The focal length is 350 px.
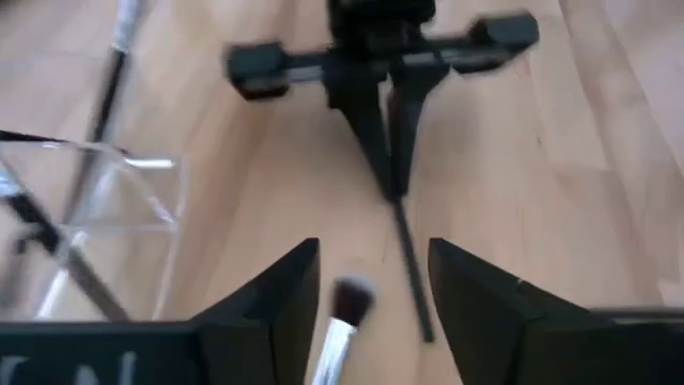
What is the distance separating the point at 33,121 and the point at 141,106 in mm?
70

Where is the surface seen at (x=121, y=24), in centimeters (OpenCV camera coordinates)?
(-19.2, -14.9, 29.5)

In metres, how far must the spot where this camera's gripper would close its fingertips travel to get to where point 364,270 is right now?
0.083

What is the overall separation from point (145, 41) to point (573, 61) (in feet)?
1.183

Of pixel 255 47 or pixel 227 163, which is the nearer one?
pixel 255 47

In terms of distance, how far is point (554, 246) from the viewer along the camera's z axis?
0.659ft

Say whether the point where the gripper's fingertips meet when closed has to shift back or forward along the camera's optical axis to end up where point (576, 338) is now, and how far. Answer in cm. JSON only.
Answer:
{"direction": "back", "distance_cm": 6.3}

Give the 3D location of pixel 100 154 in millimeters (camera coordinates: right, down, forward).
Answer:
(-157, -27, 221)

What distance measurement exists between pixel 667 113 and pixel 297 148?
0.927ft

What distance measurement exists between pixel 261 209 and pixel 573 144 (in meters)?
0.219

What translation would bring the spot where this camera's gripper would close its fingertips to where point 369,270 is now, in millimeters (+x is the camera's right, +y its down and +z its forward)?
(3, 21, 81)

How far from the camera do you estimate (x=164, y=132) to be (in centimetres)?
23.4

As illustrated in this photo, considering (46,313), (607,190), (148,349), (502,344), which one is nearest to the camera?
(148,349)

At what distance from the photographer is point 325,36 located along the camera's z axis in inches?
11.68

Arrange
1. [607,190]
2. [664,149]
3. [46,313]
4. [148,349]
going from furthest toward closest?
[664,149], [607,190], [46,313], [148,349]

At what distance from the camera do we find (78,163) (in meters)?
0.217

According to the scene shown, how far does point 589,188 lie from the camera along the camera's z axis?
0.223 m

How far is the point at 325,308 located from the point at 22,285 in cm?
15.6

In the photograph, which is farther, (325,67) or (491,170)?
(491,170)

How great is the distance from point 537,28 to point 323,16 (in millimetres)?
189

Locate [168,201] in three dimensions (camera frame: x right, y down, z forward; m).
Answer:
(-0.106, 0.003, 0.207)

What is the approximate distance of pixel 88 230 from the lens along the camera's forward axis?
0.193 metres

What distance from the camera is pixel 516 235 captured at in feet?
0.669

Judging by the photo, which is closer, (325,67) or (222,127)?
(325,67)

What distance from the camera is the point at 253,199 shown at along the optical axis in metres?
0.210

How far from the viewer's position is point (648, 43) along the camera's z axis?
0.310 metres

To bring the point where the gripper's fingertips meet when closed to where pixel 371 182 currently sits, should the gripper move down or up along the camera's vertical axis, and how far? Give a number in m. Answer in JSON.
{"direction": "up", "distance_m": 0.028}
